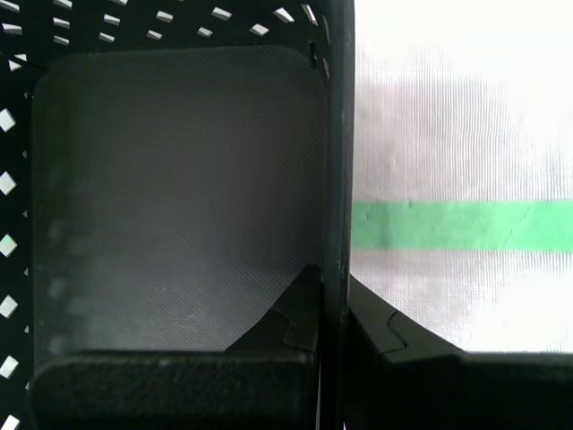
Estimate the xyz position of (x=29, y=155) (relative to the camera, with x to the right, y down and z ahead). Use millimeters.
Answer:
(-122, -28, 158)

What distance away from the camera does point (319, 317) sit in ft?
0.234

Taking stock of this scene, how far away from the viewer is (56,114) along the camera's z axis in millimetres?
156

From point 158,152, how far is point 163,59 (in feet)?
0.131

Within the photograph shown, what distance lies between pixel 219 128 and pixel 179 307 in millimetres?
80

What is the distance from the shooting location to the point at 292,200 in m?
0.142

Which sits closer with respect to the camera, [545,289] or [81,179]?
[545,289]

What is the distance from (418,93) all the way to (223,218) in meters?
0.095

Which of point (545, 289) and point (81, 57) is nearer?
point (545, 289)

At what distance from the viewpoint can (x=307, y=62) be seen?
0.139m

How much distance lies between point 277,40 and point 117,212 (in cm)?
10.1

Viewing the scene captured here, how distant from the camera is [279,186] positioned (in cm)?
14.2

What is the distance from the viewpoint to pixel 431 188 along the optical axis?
137mm

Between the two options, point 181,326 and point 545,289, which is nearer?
point 545,289

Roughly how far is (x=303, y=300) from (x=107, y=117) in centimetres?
12.9

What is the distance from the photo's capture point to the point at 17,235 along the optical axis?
0.154 metres

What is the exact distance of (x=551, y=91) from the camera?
131 millimetres

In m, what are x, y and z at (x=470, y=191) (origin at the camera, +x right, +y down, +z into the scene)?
(0.069, -0.010, 0.135)

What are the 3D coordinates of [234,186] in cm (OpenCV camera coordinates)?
(-2.5, -1.2, 14.5)

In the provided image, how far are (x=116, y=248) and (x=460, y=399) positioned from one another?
15.4cm

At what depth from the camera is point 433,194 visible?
13.7cm
